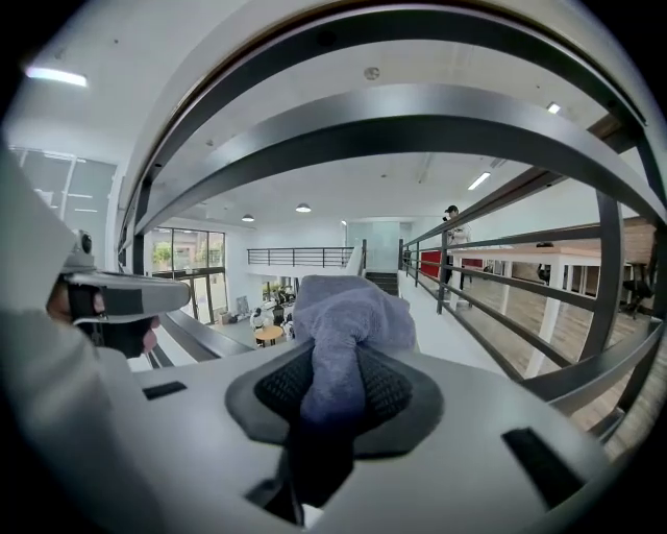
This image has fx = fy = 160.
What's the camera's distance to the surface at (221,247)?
about 23.8 feet
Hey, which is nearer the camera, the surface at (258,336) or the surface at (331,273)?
the surface at (258,336)
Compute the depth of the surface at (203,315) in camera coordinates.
about 20.2 feet
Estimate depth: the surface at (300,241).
about 24.5 feet
